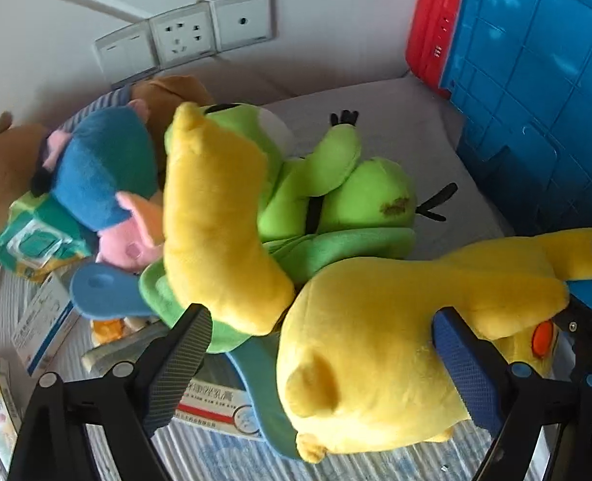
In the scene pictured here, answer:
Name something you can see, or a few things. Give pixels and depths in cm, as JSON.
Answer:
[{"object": "yellow plush", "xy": [383, 364], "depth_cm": 10.2}, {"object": "counter", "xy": [233, 470], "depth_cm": 20.2}]

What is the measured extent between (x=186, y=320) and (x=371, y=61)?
1.793 feet

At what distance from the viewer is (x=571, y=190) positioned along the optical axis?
169 millimetres

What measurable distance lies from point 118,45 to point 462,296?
45.4cm

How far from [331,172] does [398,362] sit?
130 mm

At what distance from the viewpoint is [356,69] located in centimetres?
47.6

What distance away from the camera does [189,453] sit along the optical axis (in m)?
0.21

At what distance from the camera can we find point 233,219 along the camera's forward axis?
146 mm

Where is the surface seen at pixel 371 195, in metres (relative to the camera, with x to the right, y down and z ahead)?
(0.050, -0.029, 0.190)

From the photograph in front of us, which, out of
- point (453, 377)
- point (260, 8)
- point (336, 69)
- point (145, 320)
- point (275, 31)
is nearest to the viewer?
point (453, 377)

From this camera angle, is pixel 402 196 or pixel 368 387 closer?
pixel 368 387

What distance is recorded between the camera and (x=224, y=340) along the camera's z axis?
8.09 inches

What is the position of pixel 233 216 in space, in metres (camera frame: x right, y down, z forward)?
(-0.031, -0.012, 0.146)

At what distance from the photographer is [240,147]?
0.485 feet

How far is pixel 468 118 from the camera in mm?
263

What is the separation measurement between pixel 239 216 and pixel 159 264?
0.12 metres

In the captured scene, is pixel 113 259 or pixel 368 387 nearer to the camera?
pixel 368 387

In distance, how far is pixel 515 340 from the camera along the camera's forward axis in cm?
12.1
